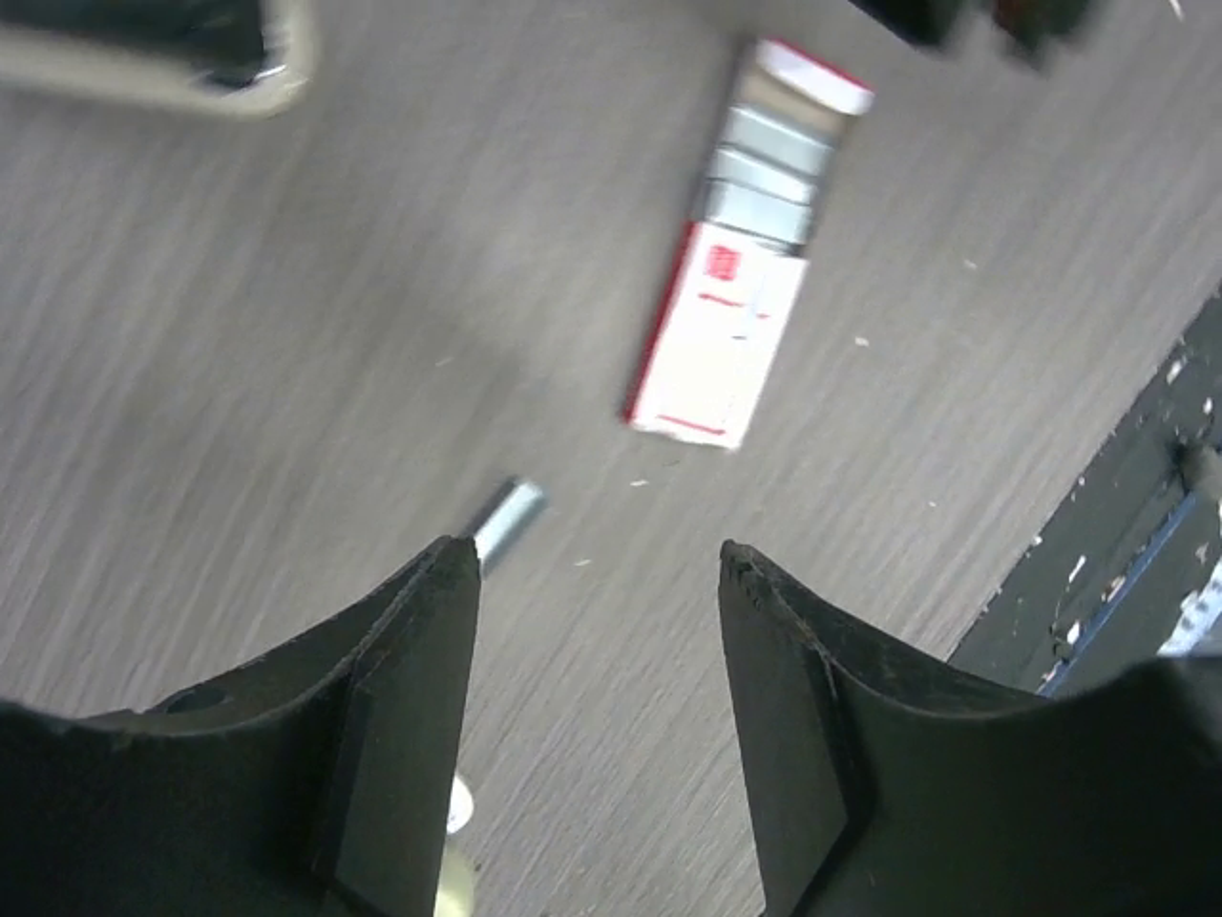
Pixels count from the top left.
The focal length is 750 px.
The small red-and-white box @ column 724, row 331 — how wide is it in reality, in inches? About 1.7 inches across.
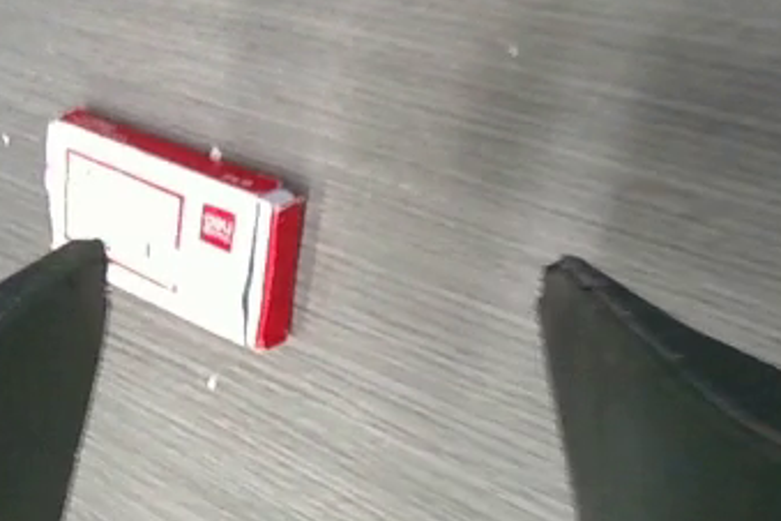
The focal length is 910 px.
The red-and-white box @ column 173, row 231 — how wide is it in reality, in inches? About 1.6 inches across.
